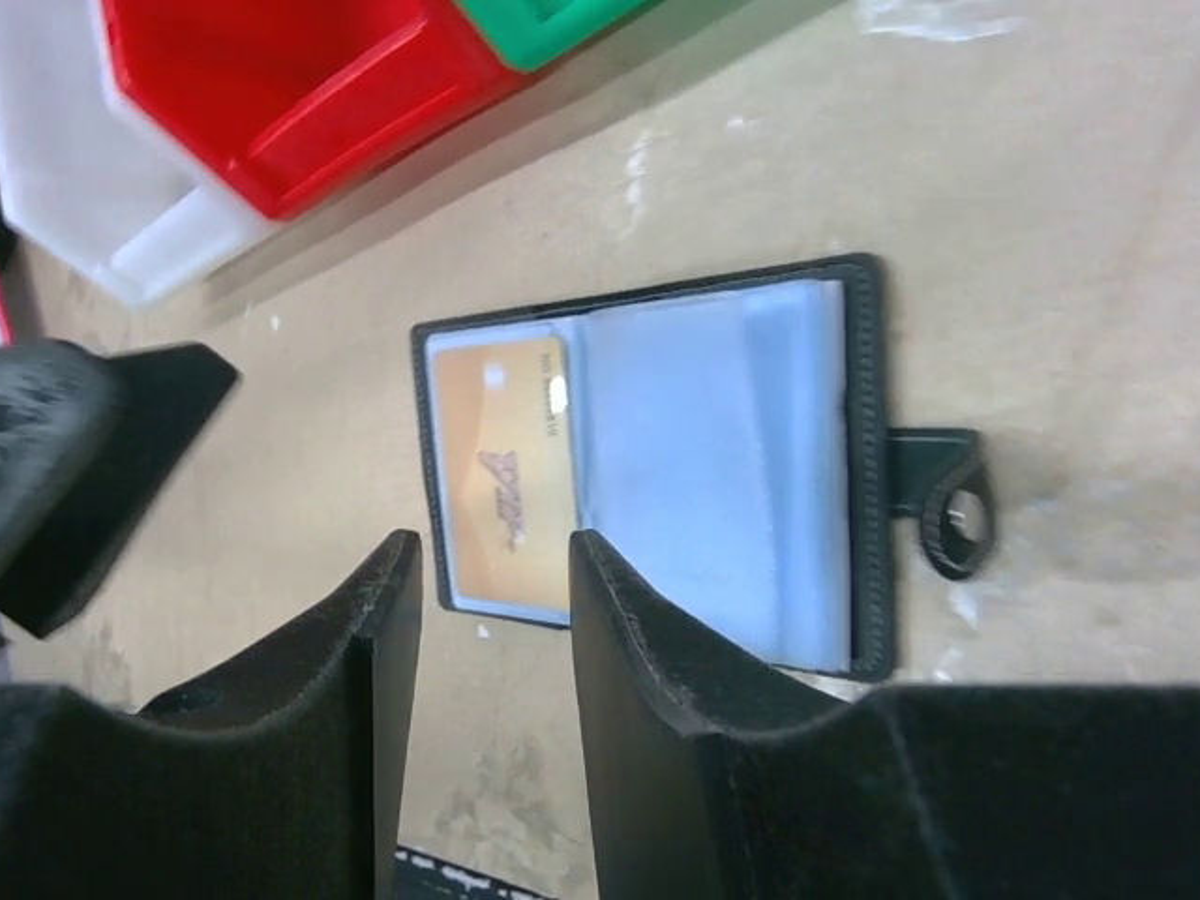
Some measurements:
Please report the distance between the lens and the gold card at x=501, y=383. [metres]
0.27 m
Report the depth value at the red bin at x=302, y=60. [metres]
0.29 m
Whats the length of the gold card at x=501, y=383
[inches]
3 in
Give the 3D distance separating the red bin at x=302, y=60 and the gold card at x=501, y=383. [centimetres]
14 cm
